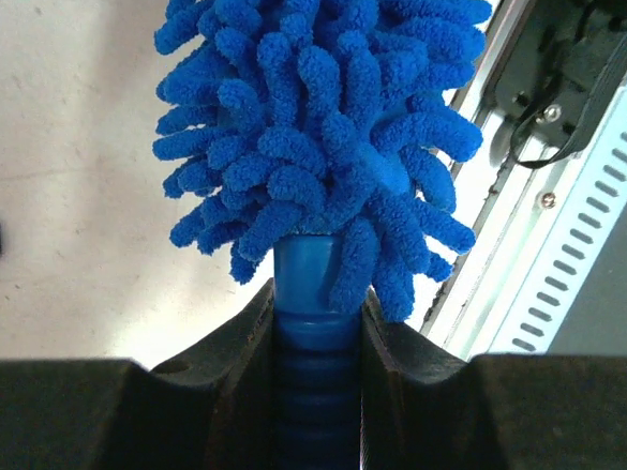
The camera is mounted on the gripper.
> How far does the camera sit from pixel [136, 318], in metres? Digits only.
0.229
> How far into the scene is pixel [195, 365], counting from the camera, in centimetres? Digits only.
7.6
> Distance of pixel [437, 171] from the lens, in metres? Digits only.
0.108
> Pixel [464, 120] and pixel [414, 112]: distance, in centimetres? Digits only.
1.3
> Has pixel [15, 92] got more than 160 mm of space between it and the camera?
yes
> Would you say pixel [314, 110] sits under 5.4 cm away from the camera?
no
